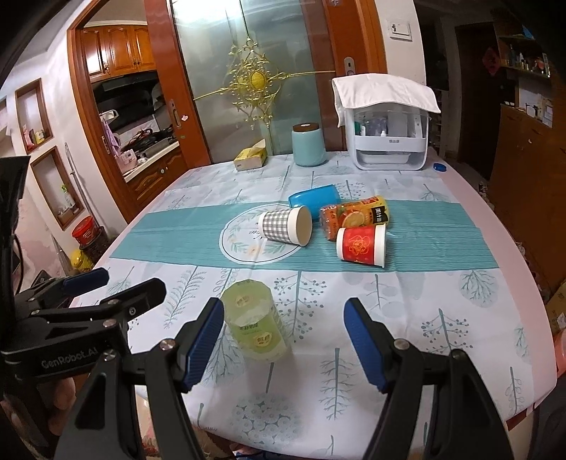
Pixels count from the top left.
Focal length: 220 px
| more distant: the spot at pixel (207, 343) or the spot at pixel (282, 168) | The spot at pixel (282, 168) |
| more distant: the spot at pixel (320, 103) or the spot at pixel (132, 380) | The spot at pixel (320, 103) |
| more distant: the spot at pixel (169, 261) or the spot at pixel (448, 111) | The spot at pixel (448, 111) |
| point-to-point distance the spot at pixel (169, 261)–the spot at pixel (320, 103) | 760 mm |
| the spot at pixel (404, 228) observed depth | 395 mm |
